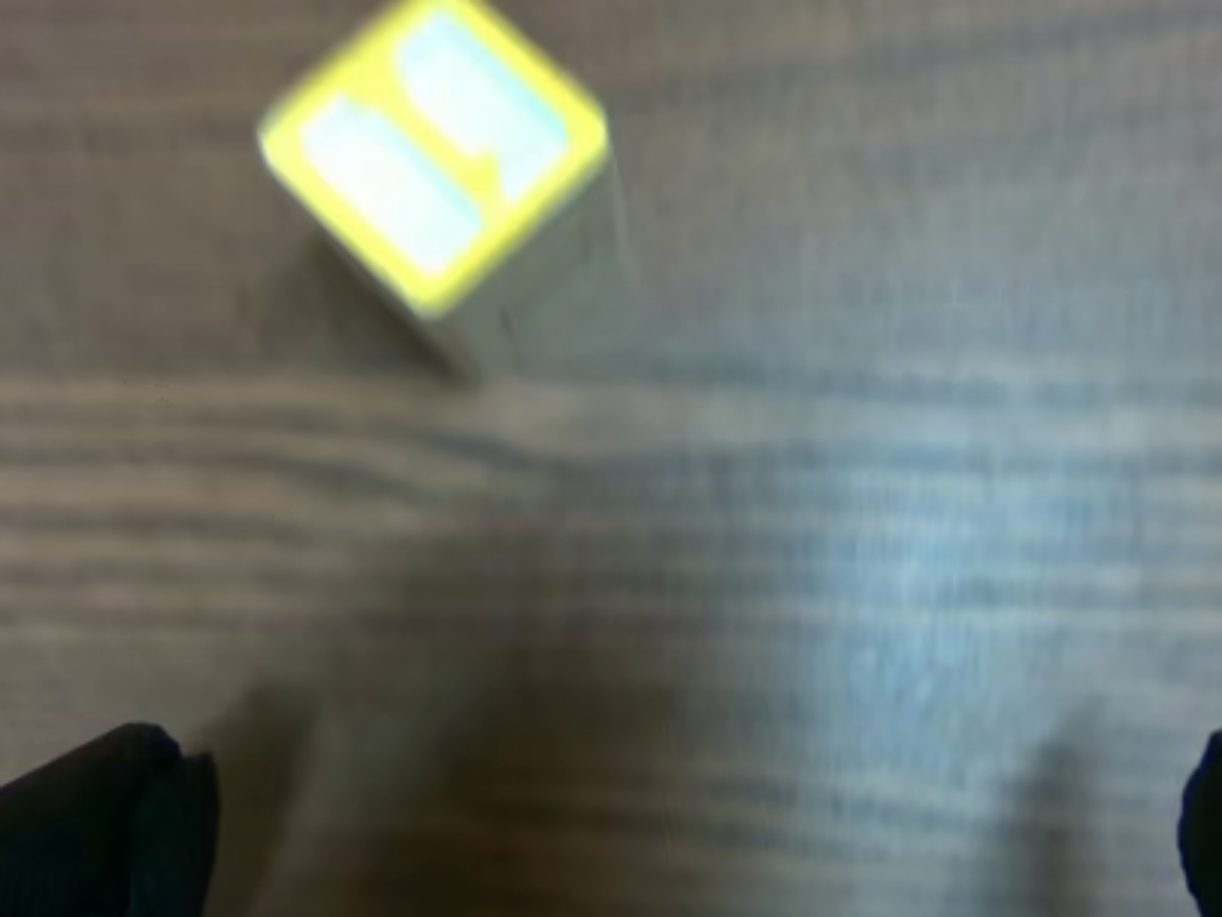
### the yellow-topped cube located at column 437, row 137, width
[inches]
1.5 in

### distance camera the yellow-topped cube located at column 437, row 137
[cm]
10.9 cm

